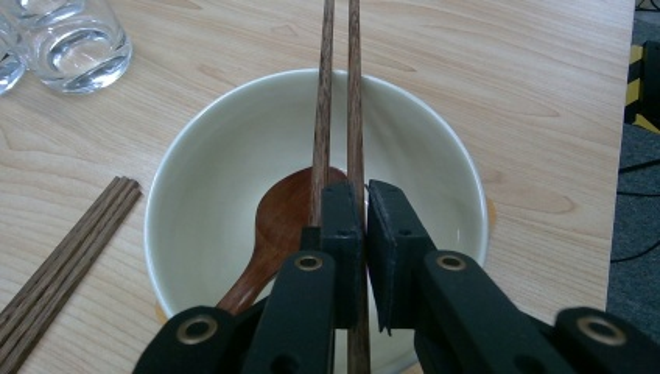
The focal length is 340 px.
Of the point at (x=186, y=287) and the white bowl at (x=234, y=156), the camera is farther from the white bowl at (x=234, y=156).
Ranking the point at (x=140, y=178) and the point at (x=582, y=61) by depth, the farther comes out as the point at (x=582, y=61).
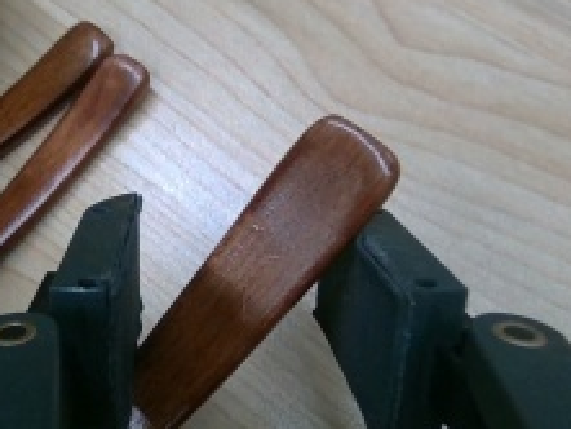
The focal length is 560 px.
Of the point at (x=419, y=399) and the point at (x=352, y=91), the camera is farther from the point at (x=352, y=91).
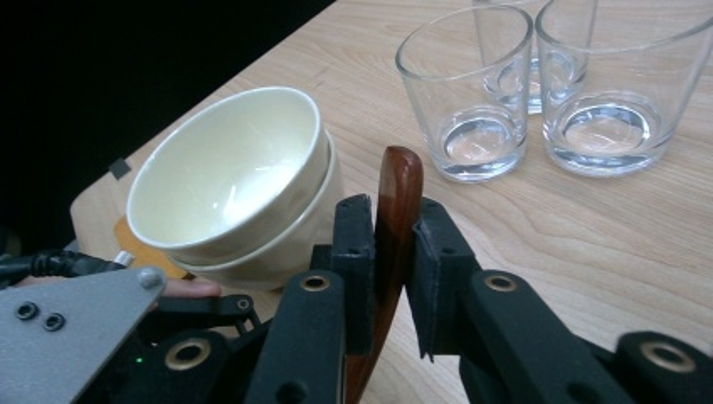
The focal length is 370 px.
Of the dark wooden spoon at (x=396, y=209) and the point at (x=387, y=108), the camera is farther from the point at (x=387, y=108).
